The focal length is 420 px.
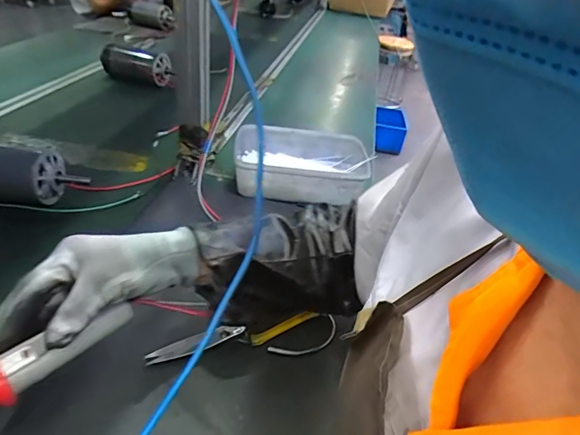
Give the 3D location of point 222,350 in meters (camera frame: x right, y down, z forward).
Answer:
(-0.071, 0.140, 0.438)

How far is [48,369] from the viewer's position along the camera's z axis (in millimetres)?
323

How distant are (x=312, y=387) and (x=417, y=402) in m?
0.212

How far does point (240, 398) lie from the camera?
1.334ft

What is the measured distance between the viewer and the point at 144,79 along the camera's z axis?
1.048 metres

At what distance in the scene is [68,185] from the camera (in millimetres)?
618

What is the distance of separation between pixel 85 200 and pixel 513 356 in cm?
59.7

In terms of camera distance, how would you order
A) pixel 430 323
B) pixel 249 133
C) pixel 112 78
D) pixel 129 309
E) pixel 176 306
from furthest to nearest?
pixel 112 78, pixel 249 133, pixel 176 306, pixel 129 309, pixel 430 323

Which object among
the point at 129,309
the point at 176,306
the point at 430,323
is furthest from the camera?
the point at 176,306

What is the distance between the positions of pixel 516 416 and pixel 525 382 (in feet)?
0.045

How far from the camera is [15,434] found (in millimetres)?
346

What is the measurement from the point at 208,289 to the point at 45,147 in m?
0.561

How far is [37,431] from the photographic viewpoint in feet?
1.142

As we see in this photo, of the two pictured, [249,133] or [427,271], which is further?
[249,133]

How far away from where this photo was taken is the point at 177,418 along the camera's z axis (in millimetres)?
382

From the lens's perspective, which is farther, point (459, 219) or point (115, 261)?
point (115, 261)

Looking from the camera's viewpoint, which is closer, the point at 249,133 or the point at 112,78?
the point at 249,133

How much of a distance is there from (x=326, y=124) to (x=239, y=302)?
216.1 centimetres

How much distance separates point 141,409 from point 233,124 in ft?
2.165

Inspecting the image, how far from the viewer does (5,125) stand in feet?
2.652

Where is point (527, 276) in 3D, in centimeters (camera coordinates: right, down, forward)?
(10.0, 2.5, 17.5)

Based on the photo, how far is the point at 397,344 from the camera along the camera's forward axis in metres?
0.228

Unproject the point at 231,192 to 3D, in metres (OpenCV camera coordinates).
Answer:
(-0.096, -0.041, 0.684)
